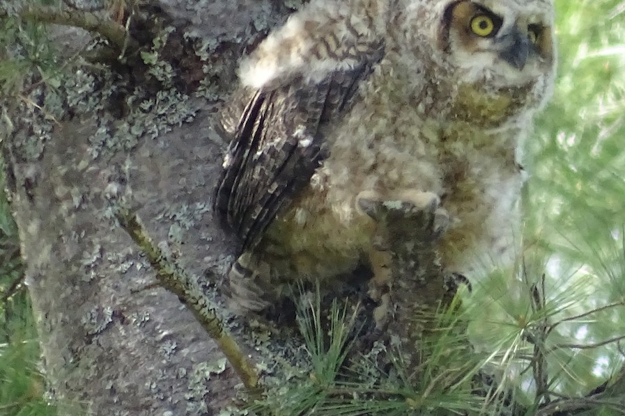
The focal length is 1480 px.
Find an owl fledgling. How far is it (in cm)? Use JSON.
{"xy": [383, 120], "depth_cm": 123.2}
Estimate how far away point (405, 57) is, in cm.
125.4
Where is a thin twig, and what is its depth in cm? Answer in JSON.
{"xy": [189, 298], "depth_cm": 103.9}
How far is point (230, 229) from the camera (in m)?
1.239
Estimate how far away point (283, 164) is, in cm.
122.0
